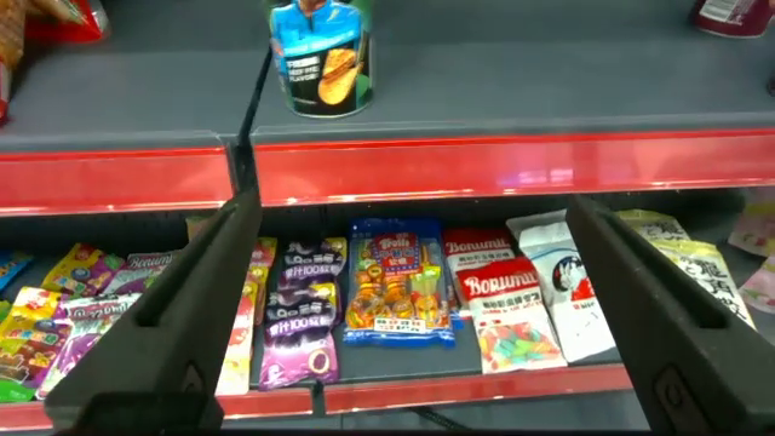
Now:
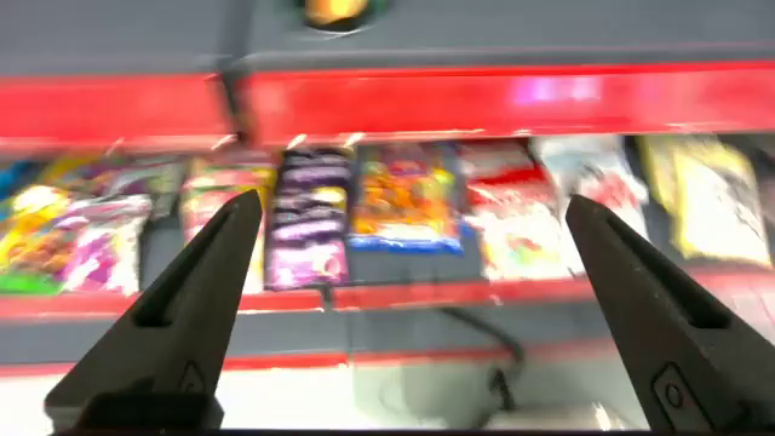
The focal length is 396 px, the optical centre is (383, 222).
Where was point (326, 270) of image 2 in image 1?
[315, 367]
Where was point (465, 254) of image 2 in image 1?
[459, 348]
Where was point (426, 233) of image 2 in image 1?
[419, 326]
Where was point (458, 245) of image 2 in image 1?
[451, 337]
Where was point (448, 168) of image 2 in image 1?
[437, 263]
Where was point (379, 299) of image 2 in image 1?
[372, 401]
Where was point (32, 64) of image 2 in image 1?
[69, 141]
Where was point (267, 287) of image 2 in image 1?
[253, 387]
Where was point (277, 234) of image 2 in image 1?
[267, 330]
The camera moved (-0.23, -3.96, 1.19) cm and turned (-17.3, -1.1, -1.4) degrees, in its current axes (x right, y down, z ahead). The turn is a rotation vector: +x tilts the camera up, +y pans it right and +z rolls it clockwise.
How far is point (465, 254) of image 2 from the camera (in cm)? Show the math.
In image 1: (459, 348)
Lens distortion: small
Without the rotation = (459, 348) rotated by (17.3, 1.1, 1.4) degrees = (462, 226)
Parallax in y = 226 - 254 = -28 px
Pixels from centre = 226 - 222 = 4 px
Depth = (focal length * move down - pixels from centre * move ahead) / parallax = (396 * (-3.96) - 4 * 1.19) / (-28) = (-1568.16 - 4.76) / (-28) = -1572.92 / (-28) = 56.2 cm
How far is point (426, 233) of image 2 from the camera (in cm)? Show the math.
In image 1: (419, 326)
Lens distortion: small
Without the rotation = (419, 326) rotated by (17.3, 1.1, 1.4) degrees = (424, 205)
Parallax in y = 205 - 233 = -28 px
Pixels from centre = 205 - 222 = -17 px
Depth = (focal length * move down - pixels from centre * move ahead) / parallax = (396 * (-3.96) - (-17) * 1.19) / (-28) = (-1568.16 - (-20.23)) / (-28) = -1547.93 / (-28) = 55.3 cm
